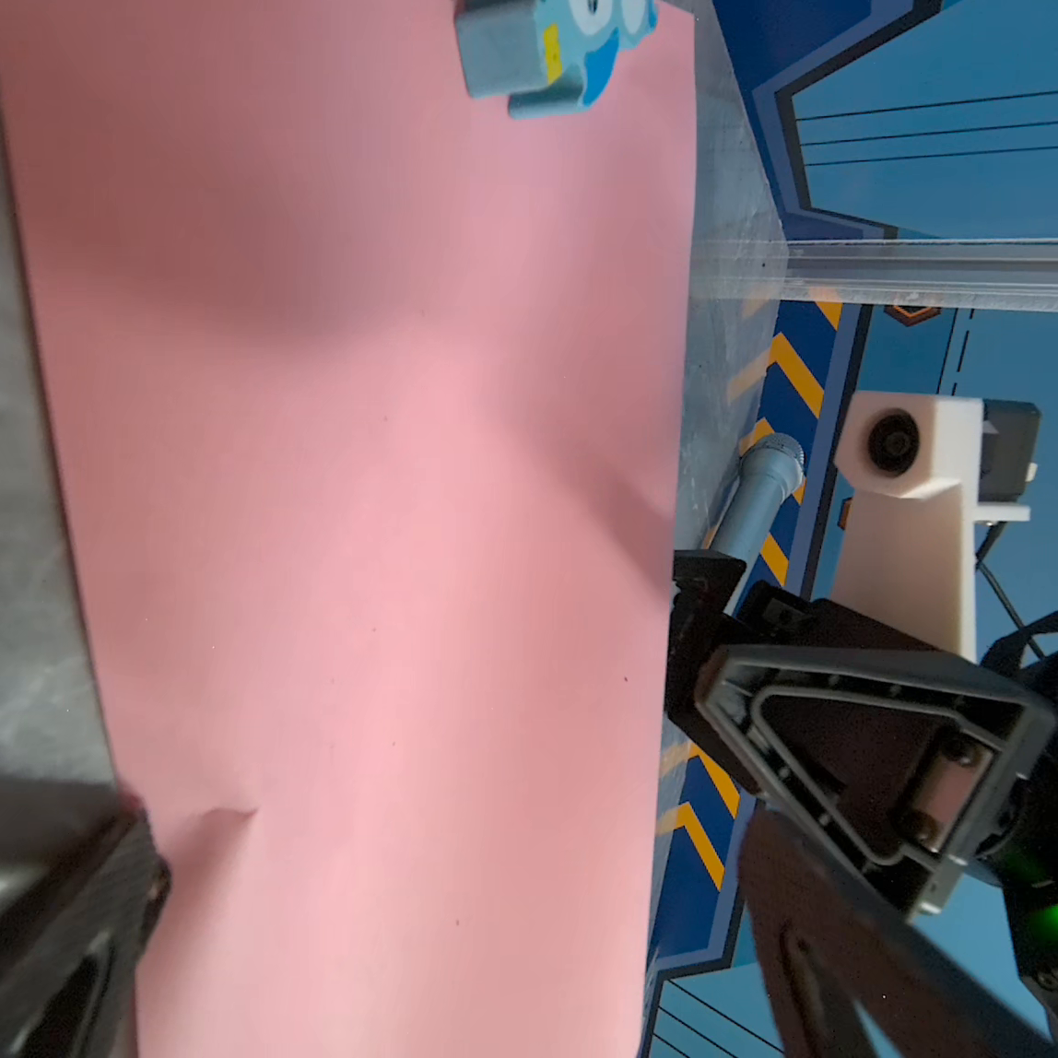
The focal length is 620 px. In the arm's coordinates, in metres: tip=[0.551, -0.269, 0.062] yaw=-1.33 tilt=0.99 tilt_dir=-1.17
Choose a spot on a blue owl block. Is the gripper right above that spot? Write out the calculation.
Blue owl block: at (558, 11)
Going straight down, the gripper lands at: (274, 744)
Error right in the picture ≈ 0.070 m
Error up in the picture ≈ 0.123 m
Picture right, in the arm's axes = (cos(yaw), sin(yaw)) = (cos(-1.33), sin(-1.33)) = (0.238, -0.971)
Picture up, in the arm's axes = (-sin(yaw), cos(yaw)) = (0.971, 0.238)
Move = error right * picture right + error up * picture up = 0.070 * (0.238, -0.971) + 0.123 * (0.971, 0.238) = (0.136, -0.039) m
Target = tip + move = (0.551, -0.269) + (0.136, -0.039) = (0.687, -0.308) m
Distance to move = sqrt(0.136^2 + (-0.039)^2) = 0.141 m
Lined up (within 0.02 m)? 0.141 >= 0.02, so no
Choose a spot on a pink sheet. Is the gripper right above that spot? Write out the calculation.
Pink sheet: at (356, 288)
Going straight down, the gripper lands at: (274, 744)
Error right in the picture ≈ 0.026 m
Error up in the picture ≈ 0.075 m
Picture right, in the arm's axes = (cos(yaw), sin(yaw)) = (cos(-1.33), sin(-1.33)) = (0.238, -0.971)
Picture up, in the arm's axes = (-sin(yaw), cos(yaw)) = (0.971, 0.238)
Move = error right * picture right + error up * picture up = 0.026 * (0.238, -0.971) + 0.075 * (0.971, 0.238) = (0.079, -0.007) m
Target = tip + move = (0.551, -0.269) + (0.079, -0.007) = (0.630, -0.276) m
Distance to move = sqrt(0.079^2 + (-0.007)^2) = 0.079 m
Lined up (within 0.02 m)? 0.079 >= 0.02, so no
